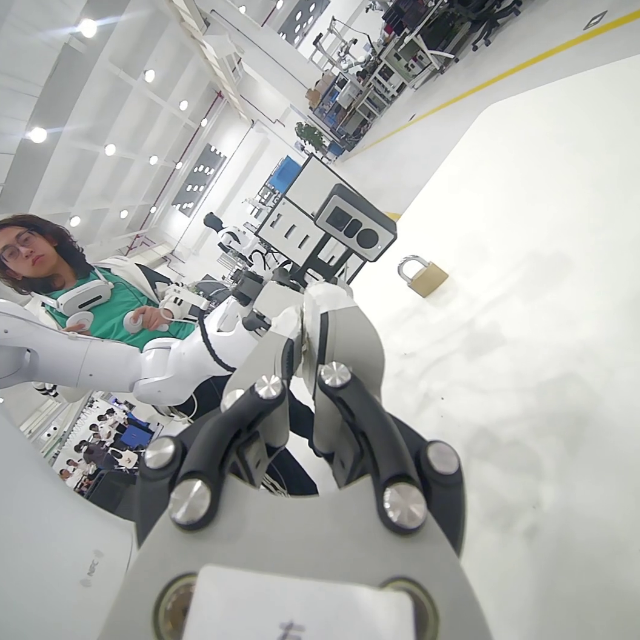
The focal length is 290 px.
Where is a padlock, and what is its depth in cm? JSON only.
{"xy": [428, 279], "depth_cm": 39.3}
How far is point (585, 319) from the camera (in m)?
0.21
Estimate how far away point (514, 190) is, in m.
0.36
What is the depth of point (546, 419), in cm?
19.7
